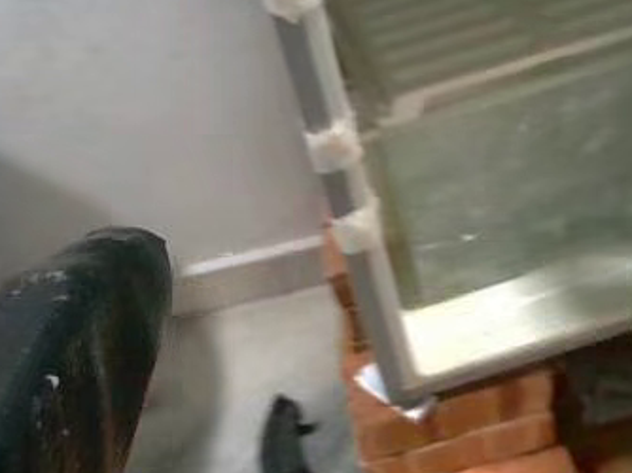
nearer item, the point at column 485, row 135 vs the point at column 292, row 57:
the point at column 292, row 57
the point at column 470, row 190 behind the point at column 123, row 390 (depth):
62 cm
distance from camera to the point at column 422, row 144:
66 cm
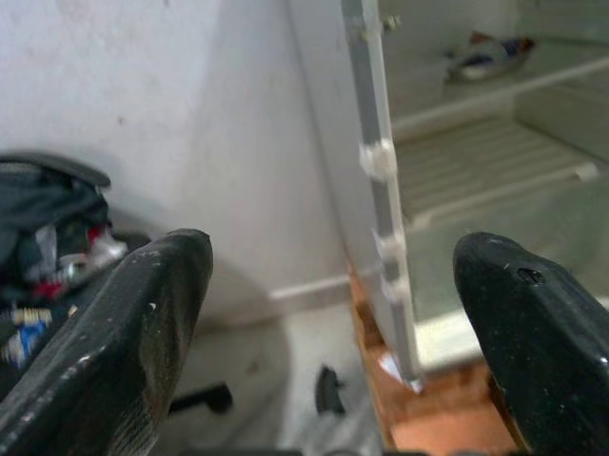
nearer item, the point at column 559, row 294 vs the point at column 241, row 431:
the point at column 559, row 294
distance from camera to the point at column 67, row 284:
64 cm
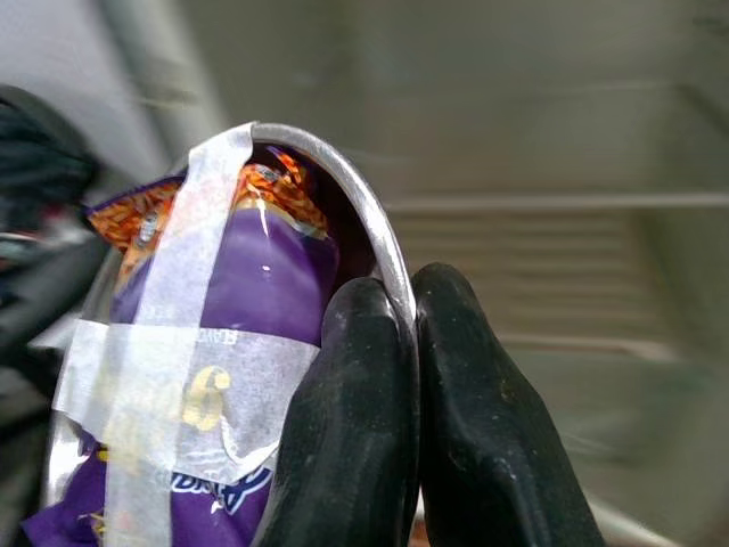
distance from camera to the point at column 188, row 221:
13 cm
